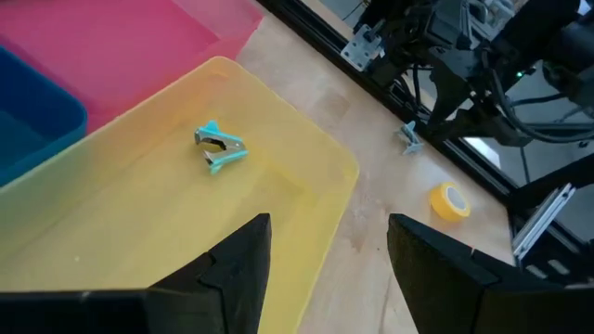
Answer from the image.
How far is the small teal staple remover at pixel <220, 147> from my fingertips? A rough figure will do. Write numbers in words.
Twenty-three centimetres
